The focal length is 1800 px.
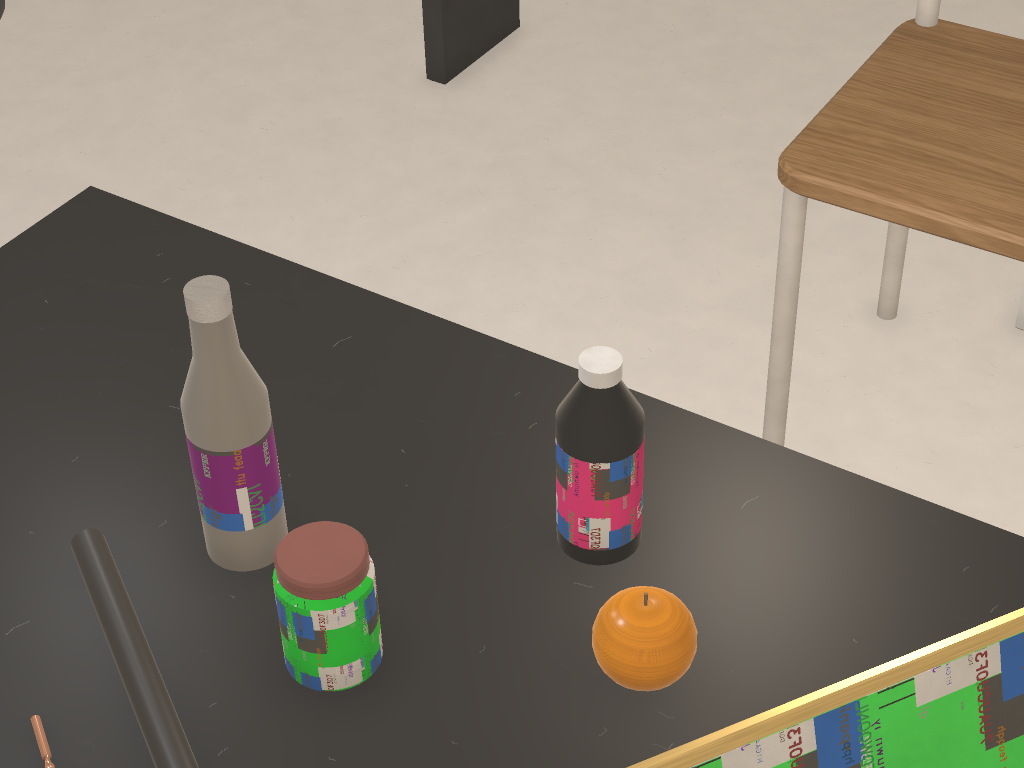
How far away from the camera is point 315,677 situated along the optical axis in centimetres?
119.2

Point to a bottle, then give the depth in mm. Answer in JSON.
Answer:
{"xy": [229, 436], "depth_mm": 1216}

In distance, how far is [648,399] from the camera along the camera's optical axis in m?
1.435

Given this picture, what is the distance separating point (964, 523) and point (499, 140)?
5.651 feet

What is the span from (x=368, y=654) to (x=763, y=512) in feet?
1.063

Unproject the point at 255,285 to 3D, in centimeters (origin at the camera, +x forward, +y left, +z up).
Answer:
(156.7, 22.4, 8.6)

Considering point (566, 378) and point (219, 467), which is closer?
point (219, 467)

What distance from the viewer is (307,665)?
118.7 centimetres

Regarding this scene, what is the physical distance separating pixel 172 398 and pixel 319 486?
16.7 cm

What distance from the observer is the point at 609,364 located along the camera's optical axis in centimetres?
120.8

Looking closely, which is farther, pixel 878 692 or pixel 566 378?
pixel 566 378

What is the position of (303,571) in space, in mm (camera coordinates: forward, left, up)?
(1150, 133, -120)

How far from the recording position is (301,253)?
2.694 meters

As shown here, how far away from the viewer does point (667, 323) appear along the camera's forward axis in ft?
8.332

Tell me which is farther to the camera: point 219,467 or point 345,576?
point 219,467

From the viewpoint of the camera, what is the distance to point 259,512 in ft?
4.157

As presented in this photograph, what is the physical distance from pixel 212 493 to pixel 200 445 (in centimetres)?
4.3

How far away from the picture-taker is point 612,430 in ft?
3.999
